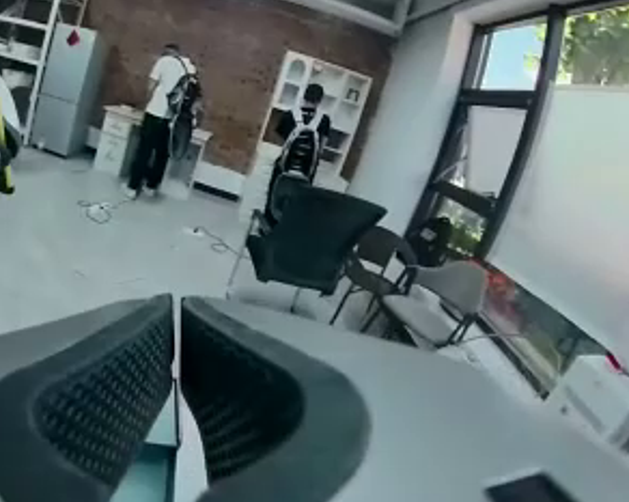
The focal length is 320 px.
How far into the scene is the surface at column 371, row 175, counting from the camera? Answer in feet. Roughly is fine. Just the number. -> 15
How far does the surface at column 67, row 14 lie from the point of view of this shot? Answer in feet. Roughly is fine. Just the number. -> 9
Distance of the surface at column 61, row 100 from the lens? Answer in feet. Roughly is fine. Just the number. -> 10
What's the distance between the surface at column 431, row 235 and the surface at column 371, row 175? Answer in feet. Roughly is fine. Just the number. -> 5
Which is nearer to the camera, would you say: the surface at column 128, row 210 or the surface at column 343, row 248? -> surface at column 343, row 248
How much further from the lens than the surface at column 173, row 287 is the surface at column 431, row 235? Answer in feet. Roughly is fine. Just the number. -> 4
